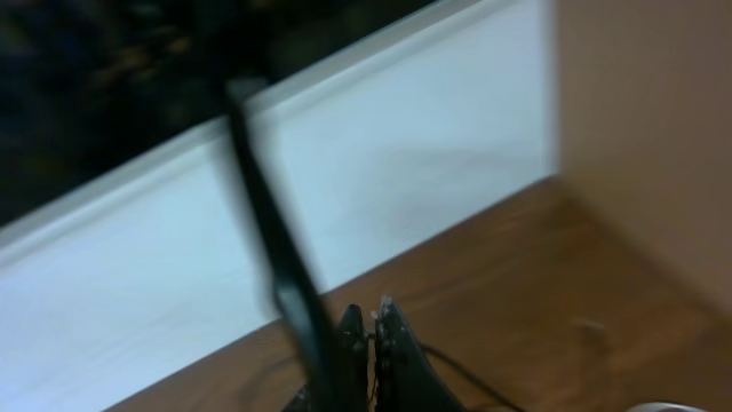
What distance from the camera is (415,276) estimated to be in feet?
2.228

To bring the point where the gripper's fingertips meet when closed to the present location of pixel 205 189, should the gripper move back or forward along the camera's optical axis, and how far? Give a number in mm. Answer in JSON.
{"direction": "forward", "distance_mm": 392}

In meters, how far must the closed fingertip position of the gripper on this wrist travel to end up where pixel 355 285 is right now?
0.623

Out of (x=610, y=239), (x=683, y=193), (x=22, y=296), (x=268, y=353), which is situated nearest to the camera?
(x=683, y=193)

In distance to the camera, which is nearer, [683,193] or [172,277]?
[683,193]

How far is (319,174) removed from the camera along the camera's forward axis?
1.755 ft

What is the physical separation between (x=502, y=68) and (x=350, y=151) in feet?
0.828

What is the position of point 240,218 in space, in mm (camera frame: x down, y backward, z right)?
(20, -532, -175)

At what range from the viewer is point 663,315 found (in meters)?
0.511

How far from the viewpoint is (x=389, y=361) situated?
0.067m

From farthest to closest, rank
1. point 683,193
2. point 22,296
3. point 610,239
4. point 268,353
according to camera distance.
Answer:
1. point 268,353
2. point 610,239
3. point 22,296
4. point 683,193

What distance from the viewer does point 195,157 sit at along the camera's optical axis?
46.1 centimetres

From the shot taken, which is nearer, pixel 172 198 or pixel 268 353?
pixel 172 198

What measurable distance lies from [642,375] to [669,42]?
0.401m

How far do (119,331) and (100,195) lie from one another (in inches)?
9.94

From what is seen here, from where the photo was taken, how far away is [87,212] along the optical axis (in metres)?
0.455

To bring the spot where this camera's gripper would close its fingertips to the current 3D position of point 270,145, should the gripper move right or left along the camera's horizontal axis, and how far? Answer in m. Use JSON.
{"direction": "left", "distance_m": 0.120}

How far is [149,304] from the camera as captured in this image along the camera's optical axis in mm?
568

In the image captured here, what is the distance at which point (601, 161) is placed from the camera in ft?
1.834

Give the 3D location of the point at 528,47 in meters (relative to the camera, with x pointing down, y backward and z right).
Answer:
(-0.227, -0.534, 0.241)

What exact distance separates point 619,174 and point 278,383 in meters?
0.627

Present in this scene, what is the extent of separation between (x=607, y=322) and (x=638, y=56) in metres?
0.357

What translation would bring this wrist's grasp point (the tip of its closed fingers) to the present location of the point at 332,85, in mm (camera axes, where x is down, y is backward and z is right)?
(-186, -375, -38)

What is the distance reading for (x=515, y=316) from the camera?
576mm

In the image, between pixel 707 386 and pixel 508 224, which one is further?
pixel 508 224

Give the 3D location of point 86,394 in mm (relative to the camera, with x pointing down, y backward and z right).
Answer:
(329, -638, -479)

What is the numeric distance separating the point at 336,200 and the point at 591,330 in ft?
1.364
